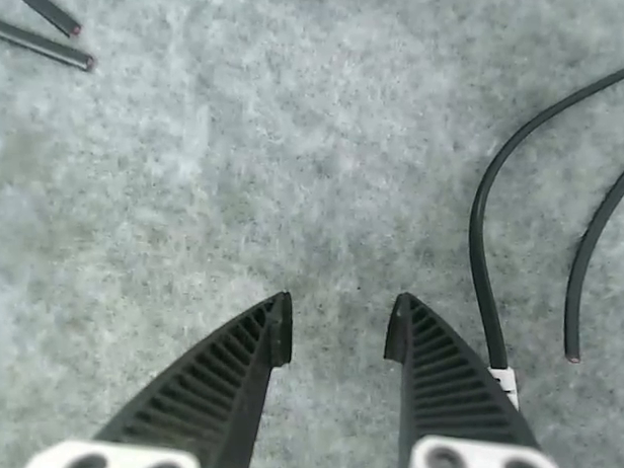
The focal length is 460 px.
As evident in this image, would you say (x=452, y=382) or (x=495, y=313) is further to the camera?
(x=495, y=313)

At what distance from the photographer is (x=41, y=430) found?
0.142 metres

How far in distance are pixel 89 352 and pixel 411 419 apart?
104mm

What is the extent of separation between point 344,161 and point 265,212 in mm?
31

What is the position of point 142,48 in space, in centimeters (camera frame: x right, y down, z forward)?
(-5.4, -6.0, 14.9)

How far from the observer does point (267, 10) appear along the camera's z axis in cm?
15.2

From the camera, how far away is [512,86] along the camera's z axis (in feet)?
0.512

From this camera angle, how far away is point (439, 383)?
0.096 m

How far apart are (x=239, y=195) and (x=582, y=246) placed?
0.383 feet

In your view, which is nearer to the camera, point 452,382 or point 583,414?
point 452,382

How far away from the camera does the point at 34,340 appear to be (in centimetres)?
14.2

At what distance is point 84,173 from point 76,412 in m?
0.074

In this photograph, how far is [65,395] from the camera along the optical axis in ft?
0.467

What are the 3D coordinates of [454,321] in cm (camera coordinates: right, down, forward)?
(4.8, 2.9, 15.2)

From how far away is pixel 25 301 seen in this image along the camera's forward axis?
143mm

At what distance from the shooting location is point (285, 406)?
147 mm

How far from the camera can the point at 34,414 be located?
0.464 ft

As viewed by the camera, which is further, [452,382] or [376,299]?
[376,299]

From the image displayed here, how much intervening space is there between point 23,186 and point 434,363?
0.131 metres

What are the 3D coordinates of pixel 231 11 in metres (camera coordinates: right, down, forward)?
(-0.026, -0.073, 0.151)

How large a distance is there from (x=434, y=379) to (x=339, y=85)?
99 millimetres
